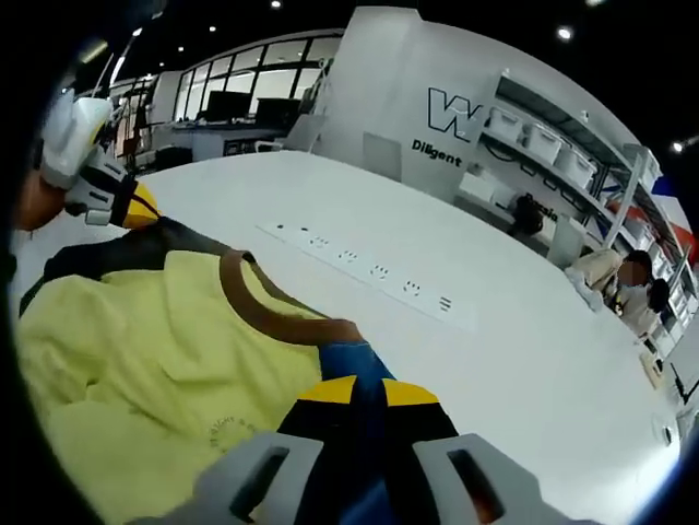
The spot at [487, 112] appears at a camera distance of 1182 millimeters.
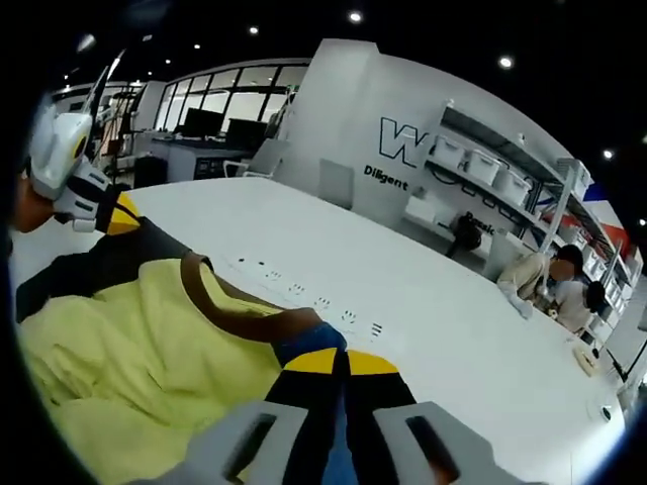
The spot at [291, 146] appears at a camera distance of 2294 millimeters.
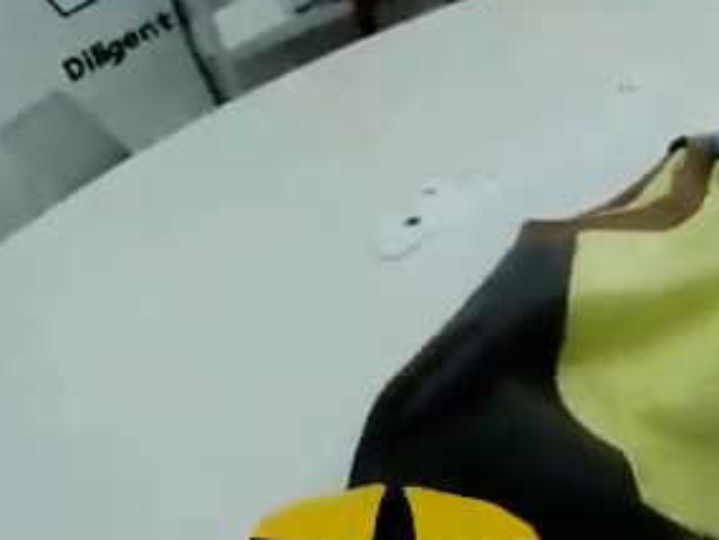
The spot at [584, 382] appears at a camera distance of 189 millimeters.
